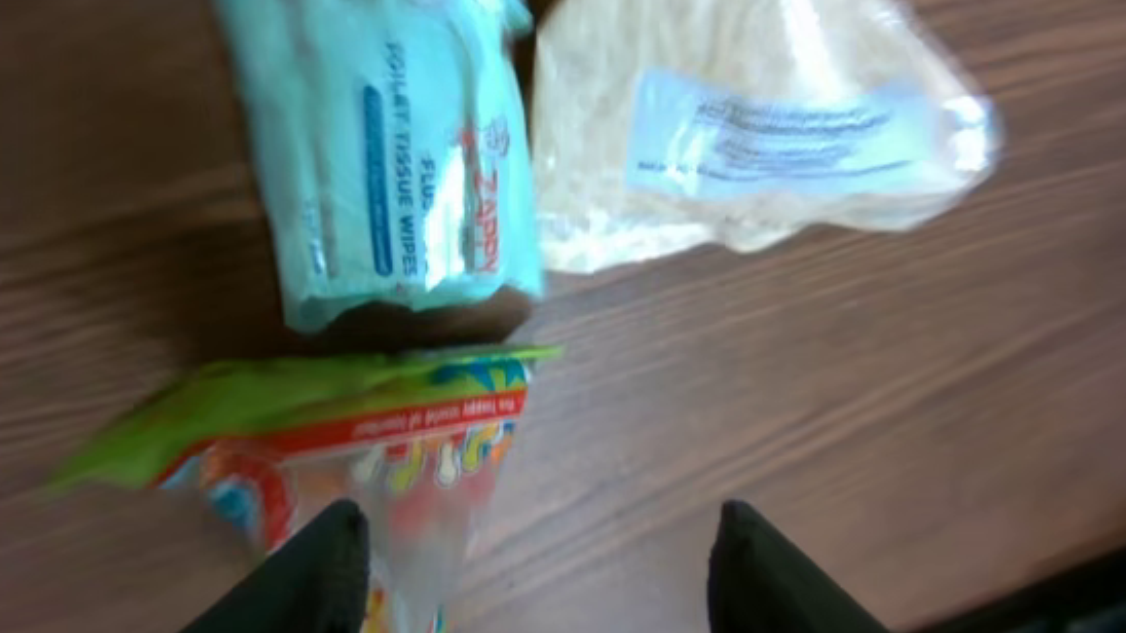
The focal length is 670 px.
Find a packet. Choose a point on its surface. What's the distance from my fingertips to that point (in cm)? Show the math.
Where the fingertips would meet: pixel (524, 539), depth ~ 9.5 cm
Packet: pixel (288, 434), depth ~ 16.9 cm
Forward = object depth - fingertip depth = 16.9 - 9.5 = 7.4 cm
Right of the fingertips ~ -6.0 cm
Down from the fingertips ~ 0.0 cm
Total distance = sqrt(forward**2 + right**2 + down**2) = sqrt(7.4**2 + (-6.0)**2 + 0.0**2) = 9.5 cm
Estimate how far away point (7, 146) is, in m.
0.17
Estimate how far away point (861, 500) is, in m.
0.32
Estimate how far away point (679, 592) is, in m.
0.32
